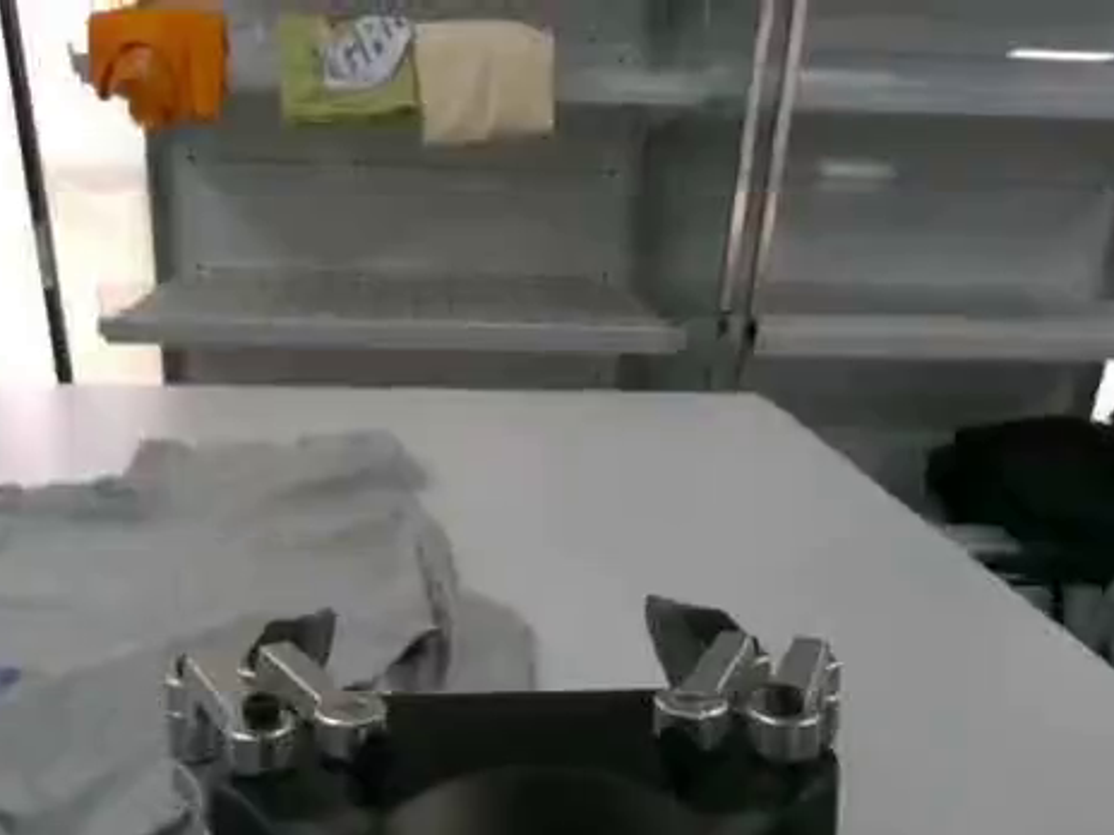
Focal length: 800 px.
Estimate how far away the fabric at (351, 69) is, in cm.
109.7
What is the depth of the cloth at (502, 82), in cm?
110.8
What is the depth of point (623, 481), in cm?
53.5
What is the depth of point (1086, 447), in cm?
133.6
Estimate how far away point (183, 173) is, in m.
1.48
